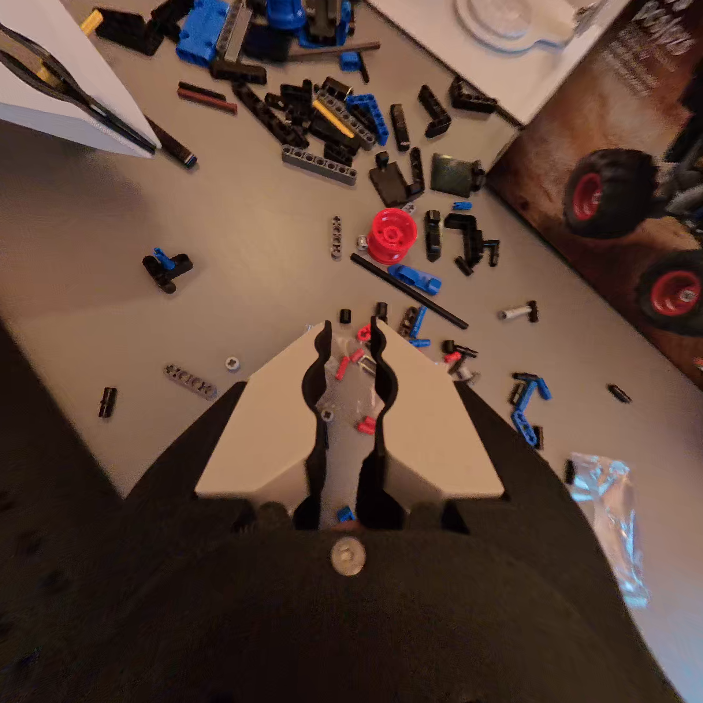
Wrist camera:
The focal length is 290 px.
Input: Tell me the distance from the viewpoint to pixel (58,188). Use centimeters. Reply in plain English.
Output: It's about 18.2 centimetres away.
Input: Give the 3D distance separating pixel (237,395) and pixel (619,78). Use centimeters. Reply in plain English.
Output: approx 23.3 centimetres
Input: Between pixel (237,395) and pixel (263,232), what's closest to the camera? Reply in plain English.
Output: Pixel (237,395), it seems.
